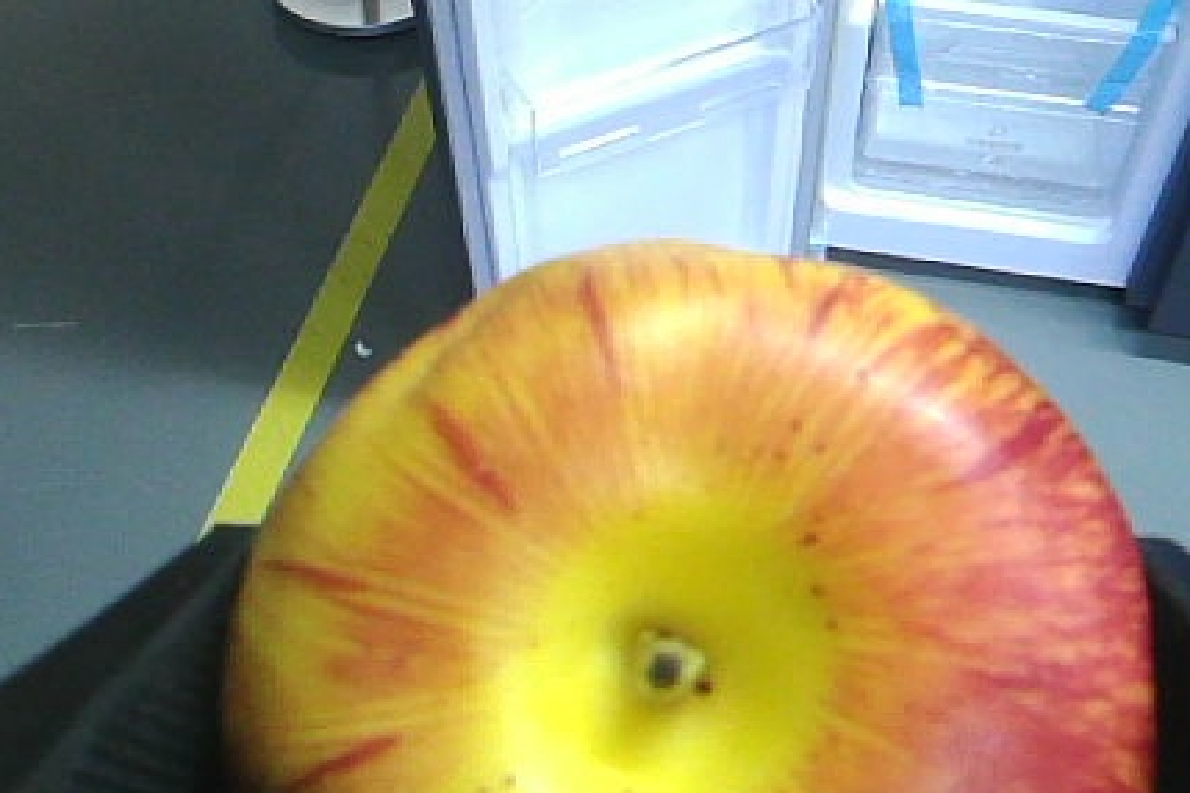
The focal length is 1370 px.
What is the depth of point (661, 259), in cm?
11.3
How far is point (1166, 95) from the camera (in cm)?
137.6
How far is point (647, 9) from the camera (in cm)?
115.7
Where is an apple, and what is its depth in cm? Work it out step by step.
Location: (689, 636)
Opposite edges: (234, 619), (1147, 619)
Apparent size = 1147 - 234 = 913 px
Physical size: about 6.5 cm
Depth = focal length * physical size / apparent size = 1370 * 6.5 / 913 = 9.8 cm
